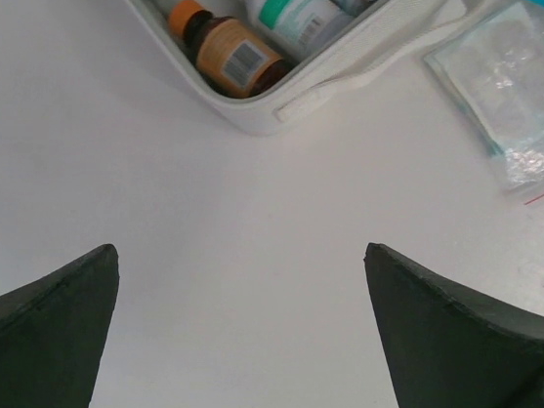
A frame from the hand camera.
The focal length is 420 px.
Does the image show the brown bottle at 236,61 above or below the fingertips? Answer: above
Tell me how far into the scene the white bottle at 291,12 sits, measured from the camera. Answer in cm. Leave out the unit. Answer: 27.6
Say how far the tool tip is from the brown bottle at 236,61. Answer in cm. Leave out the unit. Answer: 17.6
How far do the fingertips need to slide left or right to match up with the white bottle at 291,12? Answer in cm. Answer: 3.2 to the right
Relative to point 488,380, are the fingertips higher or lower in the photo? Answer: higher
